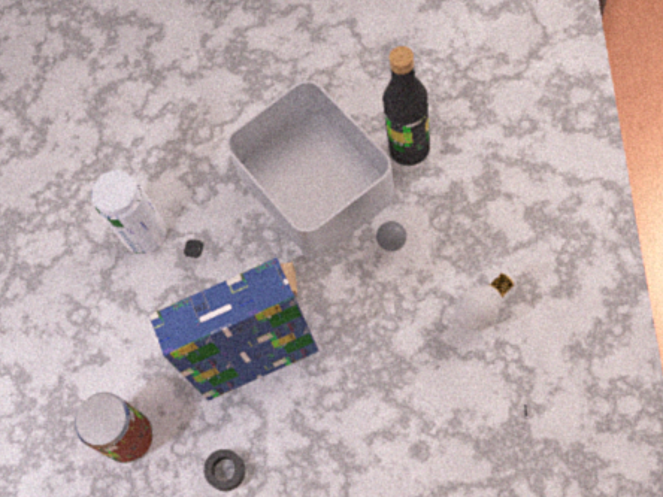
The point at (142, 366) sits 129 centimeters from the camera.
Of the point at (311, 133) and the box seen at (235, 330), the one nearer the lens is the box seen at (235, 330).
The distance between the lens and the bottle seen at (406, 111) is 123 centimeters.
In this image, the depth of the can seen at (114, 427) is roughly 114 centimeters.
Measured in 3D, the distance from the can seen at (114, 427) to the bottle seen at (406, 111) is 56 centimeters.
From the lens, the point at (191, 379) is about 116 centimeters away.
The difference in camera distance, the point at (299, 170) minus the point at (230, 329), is 31 centimeters.
